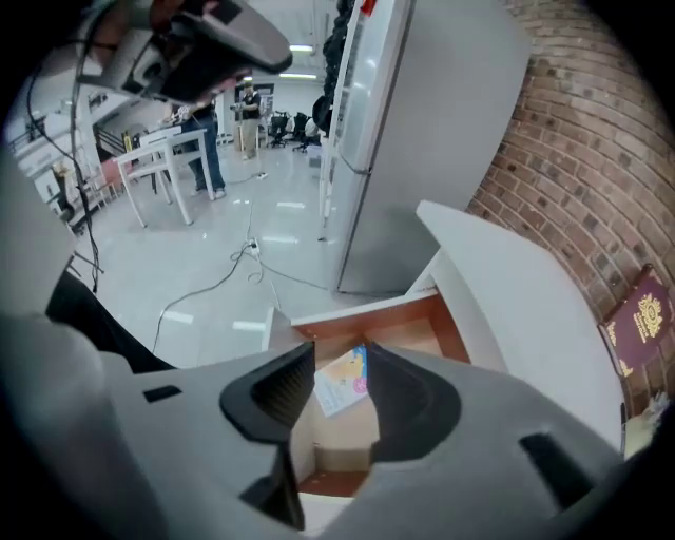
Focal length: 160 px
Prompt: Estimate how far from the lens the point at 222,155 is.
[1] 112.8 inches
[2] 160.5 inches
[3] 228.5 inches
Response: 1

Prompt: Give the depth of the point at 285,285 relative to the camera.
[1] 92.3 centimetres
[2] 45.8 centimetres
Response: 1

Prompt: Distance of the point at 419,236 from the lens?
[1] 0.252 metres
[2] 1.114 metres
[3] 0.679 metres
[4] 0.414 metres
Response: 3

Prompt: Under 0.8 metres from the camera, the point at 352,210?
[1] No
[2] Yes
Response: 2

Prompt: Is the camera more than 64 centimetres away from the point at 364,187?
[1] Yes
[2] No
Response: 2

